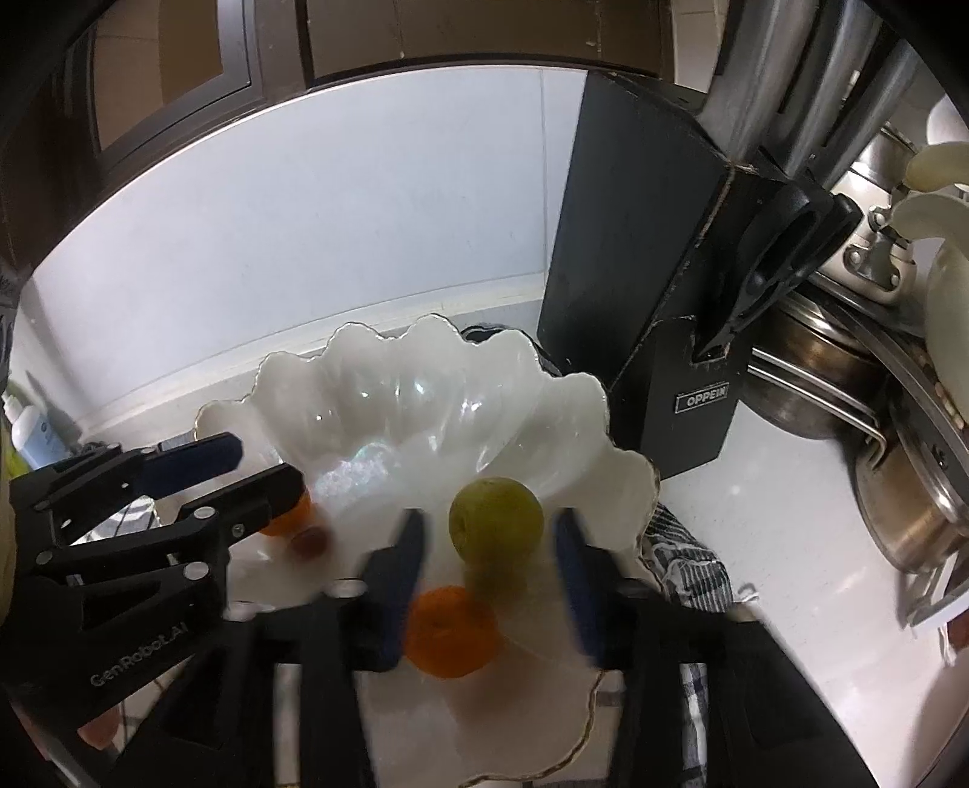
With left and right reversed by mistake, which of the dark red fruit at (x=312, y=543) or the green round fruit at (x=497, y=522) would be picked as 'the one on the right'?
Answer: the dark red fruit
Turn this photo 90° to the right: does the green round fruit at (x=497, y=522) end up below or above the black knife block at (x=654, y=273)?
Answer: above
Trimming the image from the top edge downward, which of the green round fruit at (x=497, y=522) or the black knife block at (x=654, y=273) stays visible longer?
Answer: the green round fruit
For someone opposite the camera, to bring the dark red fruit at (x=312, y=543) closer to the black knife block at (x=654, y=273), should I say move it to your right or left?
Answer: left
